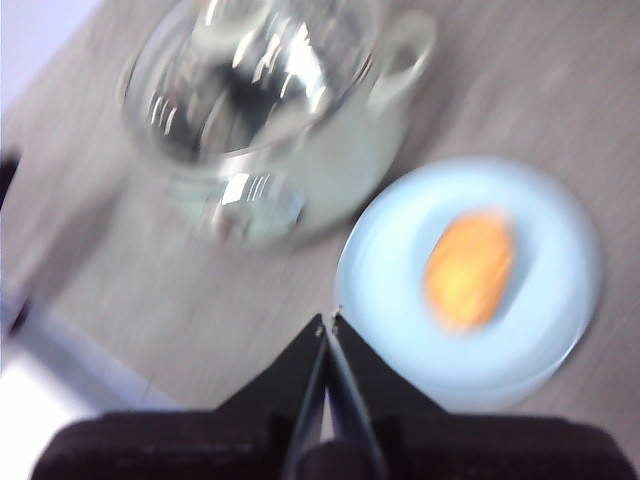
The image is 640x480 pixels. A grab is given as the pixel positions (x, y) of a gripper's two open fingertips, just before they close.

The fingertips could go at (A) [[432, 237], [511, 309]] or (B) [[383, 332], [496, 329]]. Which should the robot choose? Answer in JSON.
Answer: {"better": "A", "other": "slips"}

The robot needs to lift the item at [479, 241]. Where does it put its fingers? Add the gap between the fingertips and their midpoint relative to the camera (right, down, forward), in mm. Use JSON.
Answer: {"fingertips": [[422, 253], [521, 290]], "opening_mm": 81, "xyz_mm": [113, 26, 360]}

